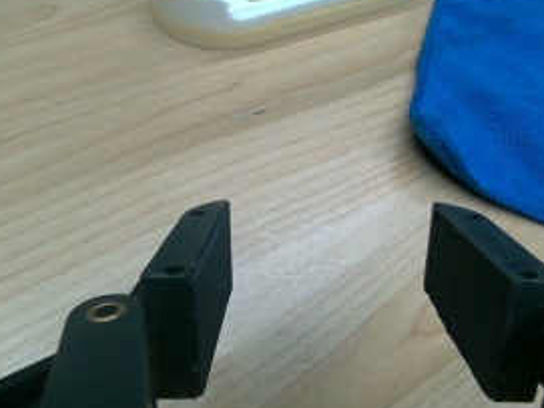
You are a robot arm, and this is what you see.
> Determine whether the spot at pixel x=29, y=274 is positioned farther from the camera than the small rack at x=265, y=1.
No
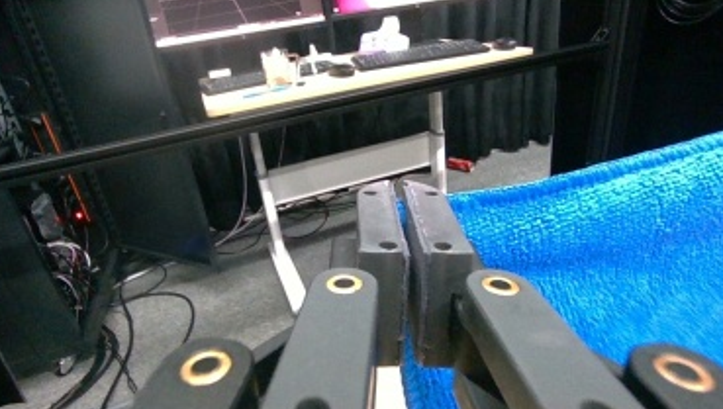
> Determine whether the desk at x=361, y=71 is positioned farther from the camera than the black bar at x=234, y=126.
Yes
